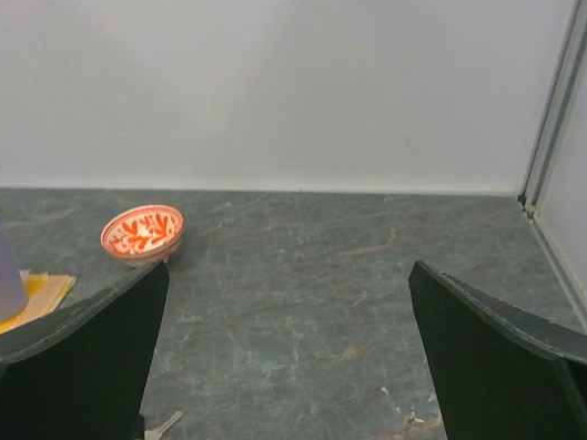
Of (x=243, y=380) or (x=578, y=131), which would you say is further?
(x=578, y=131)

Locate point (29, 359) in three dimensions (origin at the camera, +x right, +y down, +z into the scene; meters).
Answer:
(-0.045, 0.024, 0.074)

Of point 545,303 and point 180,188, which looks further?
point 180,188

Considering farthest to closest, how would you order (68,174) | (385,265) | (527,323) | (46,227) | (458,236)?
(68,174), (46,227), (458,236), (385,265), (527,323)

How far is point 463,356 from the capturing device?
0.350ft

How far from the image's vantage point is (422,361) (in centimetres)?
47.7

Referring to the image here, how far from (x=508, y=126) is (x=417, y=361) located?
42.7 cm

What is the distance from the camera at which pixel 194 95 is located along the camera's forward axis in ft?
2.361

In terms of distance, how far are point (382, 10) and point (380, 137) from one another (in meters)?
0.199

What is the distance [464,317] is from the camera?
105 millimetres

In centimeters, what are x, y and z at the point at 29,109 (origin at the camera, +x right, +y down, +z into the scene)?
(-47.5, -20.0, 76.9)

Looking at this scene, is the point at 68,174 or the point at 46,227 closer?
the point at 46,227

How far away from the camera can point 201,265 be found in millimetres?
626

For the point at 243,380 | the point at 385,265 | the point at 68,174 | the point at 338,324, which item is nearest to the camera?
the point at 243,380

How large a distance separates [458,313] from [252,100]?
25.72 inches

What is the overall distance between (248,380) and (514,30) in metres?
0.590

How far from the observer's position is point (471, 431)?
0.103 m

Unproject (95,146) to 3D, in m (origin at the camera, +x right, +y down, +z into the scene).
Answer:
(-0.367, -0.136, 0.800)

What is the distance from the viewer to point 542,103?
66.3cm

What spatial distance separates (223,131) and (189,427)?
0.482 metres

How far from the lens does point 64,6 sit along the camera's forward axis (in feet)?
2.156

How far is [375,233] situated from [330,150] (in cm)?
17.8

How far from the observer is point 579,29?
0.581 m
